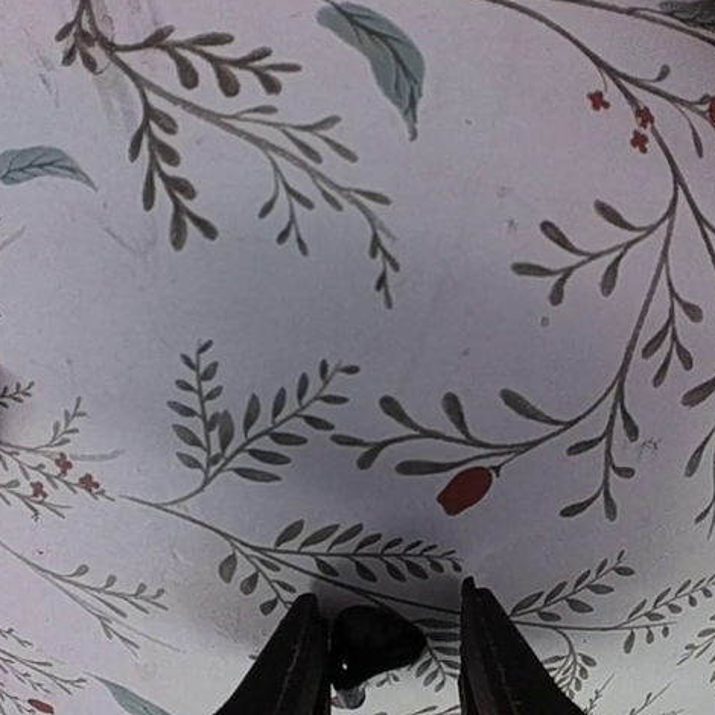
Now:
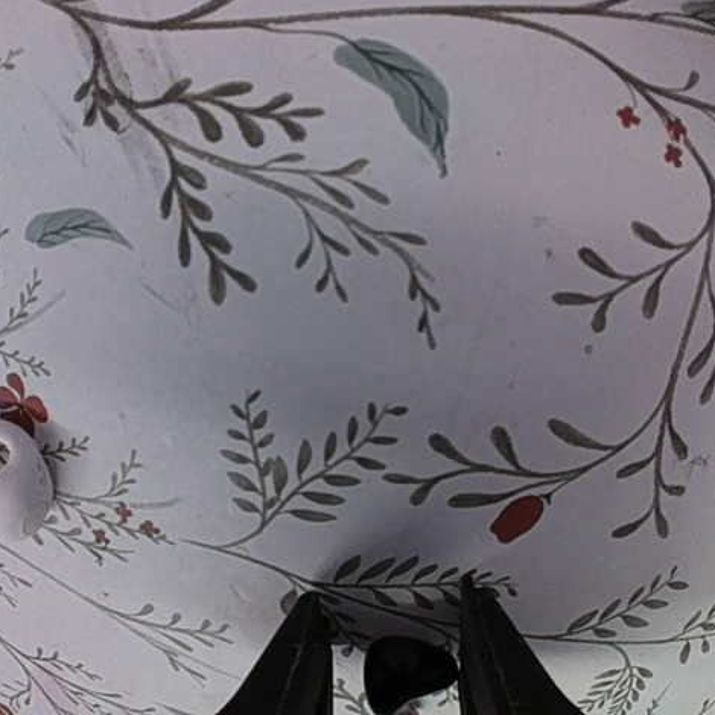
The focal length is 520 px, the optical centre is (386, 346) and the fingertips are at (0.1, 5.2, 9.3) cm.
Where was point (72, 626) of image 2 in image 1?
[4, 586]
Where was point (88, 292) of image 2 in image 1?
[48, 232]
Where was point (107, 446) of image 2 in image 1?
[52, 392]
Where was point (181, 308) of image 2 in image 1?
[140, 252]
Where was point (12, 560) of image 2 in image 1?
out of view
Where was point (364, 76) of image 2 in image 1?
[344, 38]
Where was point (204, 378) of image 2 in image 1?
[157, 325]
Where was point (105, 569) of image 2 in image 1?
[41, 525]
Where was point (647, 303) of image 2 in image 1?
[605, 281]
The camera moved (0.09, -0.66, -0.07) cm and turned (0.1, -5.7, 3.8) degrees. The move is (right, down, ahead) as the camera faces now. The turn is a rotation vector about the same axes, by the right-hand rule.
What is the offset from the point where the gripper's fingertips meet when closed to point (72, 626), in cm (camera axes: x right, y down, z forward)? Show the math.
In image 1: (4, 586)
Lens distortion: significant, but it mostly cancels in the depth
With the camera's turn undone = (4, 586) rotated by (-0.1, 5.7, -3.8) degrees = (93, 594)
Parallax in y = 594 − 626 = -32 px
Pixels from centre = 594 − 346 = 248 px
Depth = (focal length × move down − pixels from centre × move ahead) / parallax = (520 × (-0.66) − 248 × (-0.07)) / (-32) = (-343.2 − (-17.36)) / (-32) = -325.84 / (-32) = 10.2 cm
Right of the camera ≈ -8.0 cm
Down from the camera ≈ 7.1 cm
Offset = (right, down, depth) − fingertips = (-8.0, 7.1, 10.2) − (0.1, 5.2, 9.3) = (-8.1, 1.9, 0.9) cm
Between the fingers? no
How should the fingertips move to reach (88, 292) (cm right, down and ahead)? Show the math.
In image 1: (48, 232)
Lens distortion: too large to triangulate
Depth by eye ≈ 8.4 cm
Right of the camera ≈ -5.5 cm
Down from the camera ≈ -1.0 cm
Offset = (right, down, depth) − fingertips = (-5.5, -1.0, 8.4) − (0.1, 5.2, 9.3) = (-5.6, -6.2, -0.9) cm
Between the fingers? no
